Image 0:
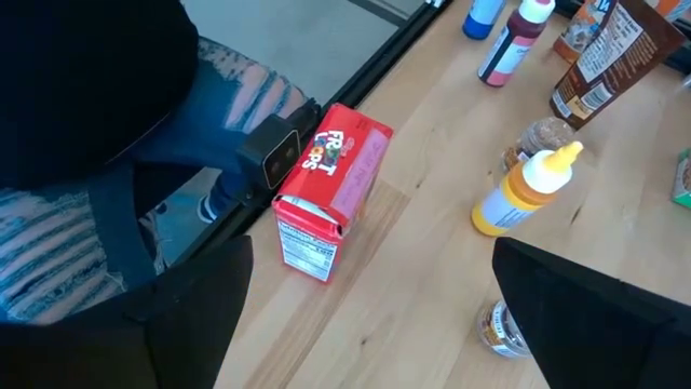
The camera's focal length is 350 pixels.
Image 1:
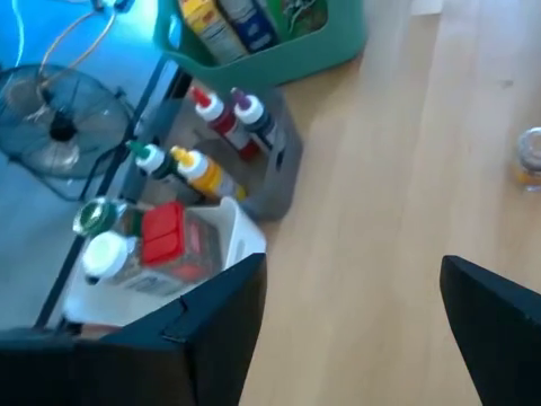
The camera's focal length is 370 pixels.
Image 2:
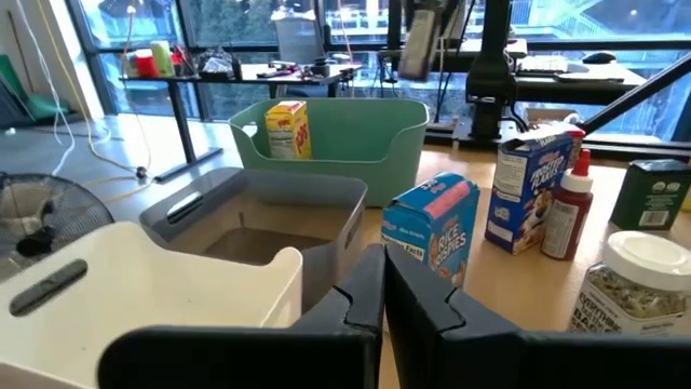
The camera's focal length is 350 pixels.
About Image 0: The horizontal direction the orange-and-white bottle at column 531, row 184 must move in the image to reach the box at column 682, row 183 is right.
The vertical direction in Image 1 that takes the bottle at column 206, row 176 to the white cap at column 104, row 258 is down.
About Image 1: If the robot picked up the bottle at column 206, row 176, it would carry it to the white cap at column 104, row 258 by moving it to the left in the frame.
